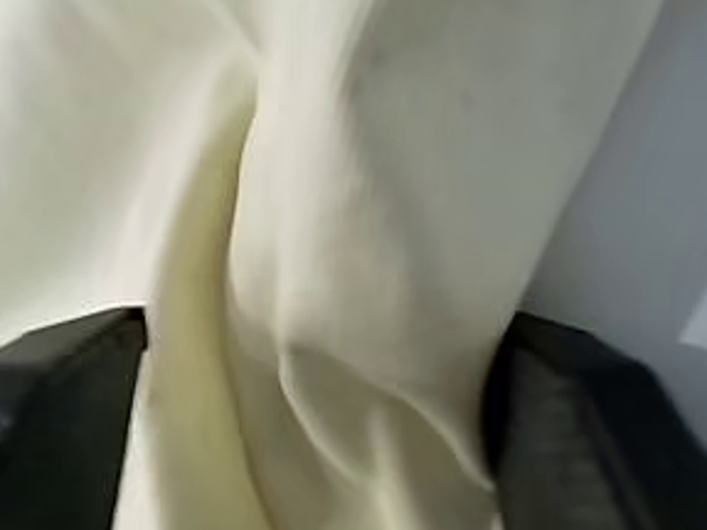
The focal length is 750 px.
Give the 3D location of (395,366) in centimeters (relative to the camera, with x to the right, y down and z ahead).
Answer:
(0.5, 1.1, 8.2)

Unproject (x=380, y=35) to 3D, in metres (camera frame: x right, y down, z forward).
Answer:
(0.003, -0.023, 0.074)

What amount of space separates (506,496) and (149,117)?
0.298ft

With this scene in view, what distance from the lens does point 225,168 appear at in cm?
11.2

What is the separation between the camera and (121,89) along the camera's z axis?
14.0 cm

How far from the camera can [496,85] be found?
0.08 m

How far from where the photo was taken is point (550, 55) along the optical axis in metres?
0.08

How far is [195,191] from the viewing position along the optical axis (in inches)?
4.52

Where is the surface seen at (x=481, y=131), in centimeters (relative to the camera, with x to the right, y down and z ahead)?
(1.3, -1.3, 7.6)

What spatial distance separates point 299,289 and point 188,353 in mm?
33

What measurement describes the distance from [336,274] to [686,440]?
37mm

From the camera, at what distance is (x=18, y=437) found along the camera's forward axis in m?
0.07

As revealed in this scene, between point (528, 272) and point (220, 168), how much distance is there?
5.2 cm

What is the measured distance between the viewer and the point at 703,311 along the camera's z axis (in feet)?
0.27

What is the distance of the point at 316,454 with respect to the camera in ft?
0.32

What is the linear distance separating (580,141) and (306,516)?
0.06 metres

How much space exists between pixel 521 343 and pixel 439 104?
0.083 feet

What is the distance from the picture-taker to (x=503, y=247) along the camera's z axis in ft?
0.26
